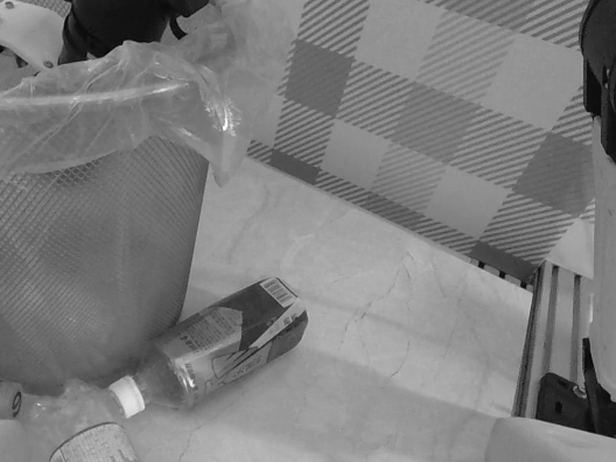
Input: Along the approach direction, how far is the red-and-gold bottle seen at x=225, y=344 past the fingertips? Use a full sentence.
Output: The forward offset of the red-and-gold bottle seen at x=225, y=344 from the gripper's fingertips along the gripper's axis is 24.7 centimetres.
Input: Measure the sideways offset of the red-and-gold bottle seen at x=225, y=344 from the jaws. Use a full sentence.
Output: The left/right displacement of the red-and-gold bottle seen at x=225, y=344 relative to the tool tip is 2.3 centimetres to the left.
